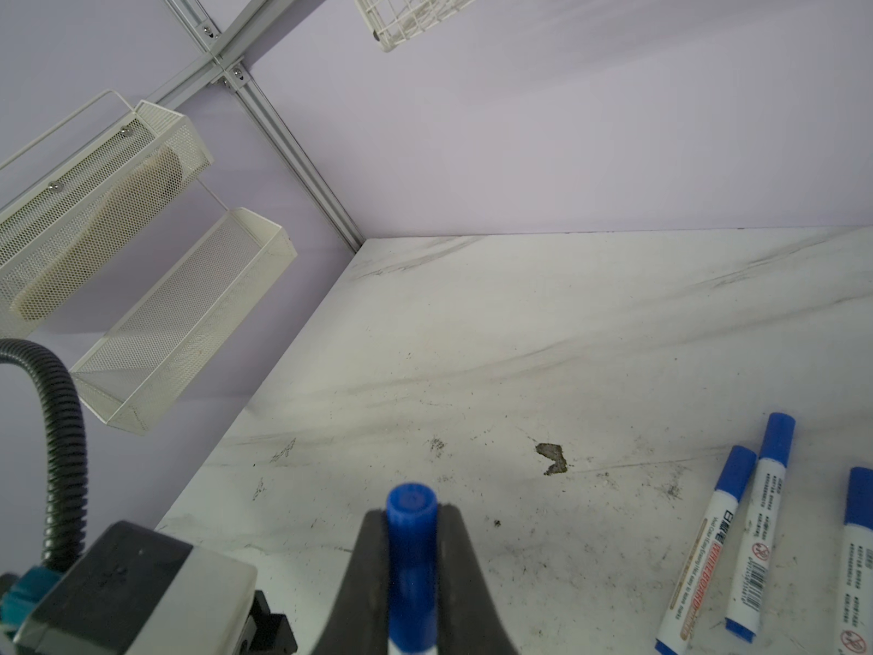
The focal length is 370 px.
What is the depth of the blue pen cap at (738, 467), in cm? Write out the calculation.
Physical size ≈ 3.2 cm
Endpoints: (728, 492), (747, 448)
Size in the image = sqrt((747 - 728)^2 + (492 - 448)^2) = 48 px
Depth = focal length * physical size / size in the image = 370 * 3.2 / 48 = 24.7 cm
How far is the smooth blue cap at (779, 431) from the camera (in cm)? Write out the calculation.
Physical size ≈ 3.3 cm
Endpoints: (773, 459), (784, 413)
Size in the image = sqrt((784 - 773)^2 + (459 - 413)^2) = 47 px
Depth = focal length * physical size / size in the image = 370 * 3.3 / 47 = 26.0 cm
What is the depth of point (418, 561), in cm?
7.5
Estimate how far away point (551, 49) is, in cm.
34.7
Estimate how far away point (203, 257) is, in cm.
59.9
